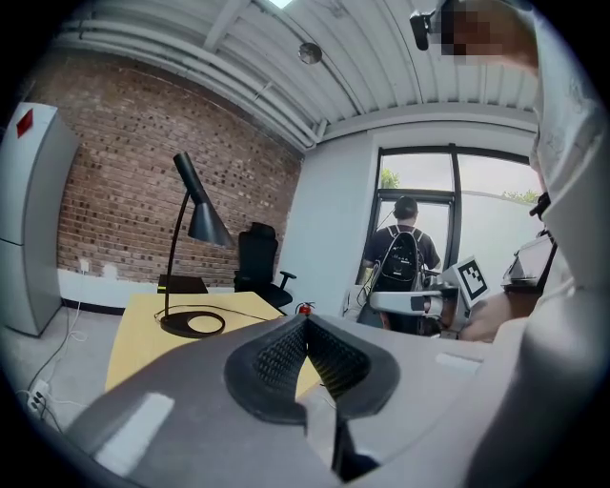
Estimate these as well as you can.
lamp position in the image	[195, 214]
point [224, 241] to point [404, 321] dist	44.8cm
